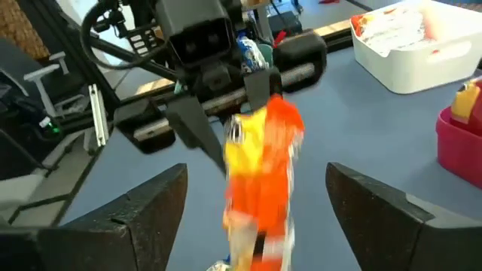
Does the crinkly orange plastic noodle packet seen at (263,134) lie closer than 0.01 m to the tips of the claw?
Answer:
no
